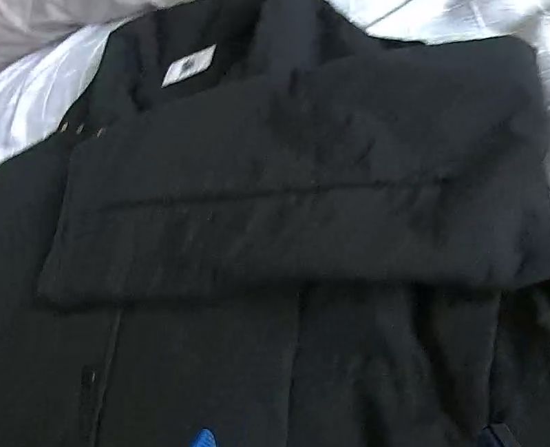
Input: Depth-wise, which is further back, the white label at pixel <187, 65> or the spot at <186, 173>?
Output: the white label at pixel <187, 65>
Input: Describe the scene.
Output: A black garment that looks like a jacket lies spread out with one sleeve folded across it. A small pale label shows inside the collar, and shiny, silvery-white material lies behind it. Small parts of what seems to be a gripper, one of them blue, show at the bottom edge.
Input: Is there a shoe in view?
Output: No, there isn't.
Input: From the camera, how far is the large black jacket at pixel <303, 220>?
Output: 26.0 cm
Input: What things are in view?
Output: A black jacket-like garment with a pale label, shiny silvery-white material behind it, and a blue tip and a dark tip at the bottom edge.
